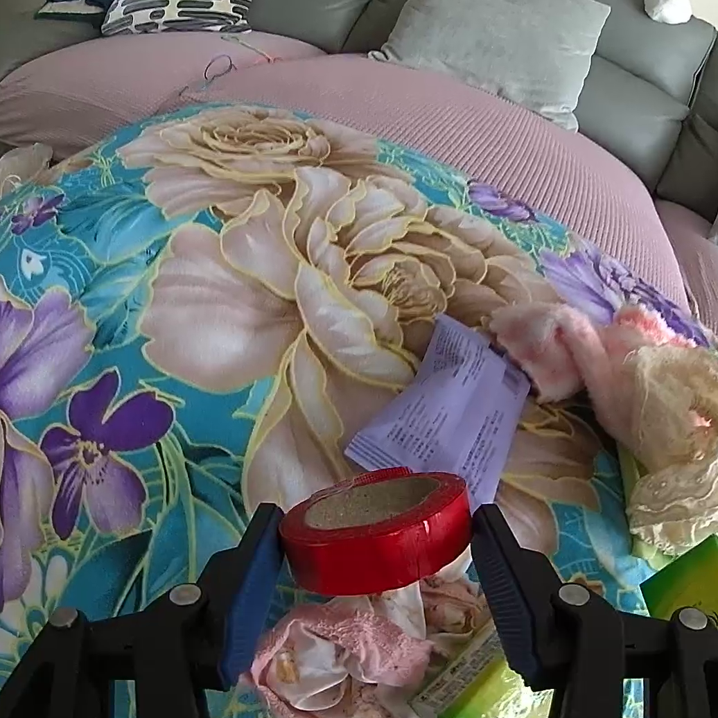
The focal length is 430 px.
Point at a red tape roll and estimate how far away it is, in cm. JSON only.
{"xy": [382, 530], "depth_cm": 9.9}
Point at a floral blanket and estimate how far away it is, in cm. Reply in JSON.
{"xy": [159, 343], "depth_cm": 18.3}
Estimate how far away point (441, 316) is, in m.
0.216
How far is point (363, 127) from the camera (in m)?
0.384
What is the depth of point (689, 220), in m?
0.614
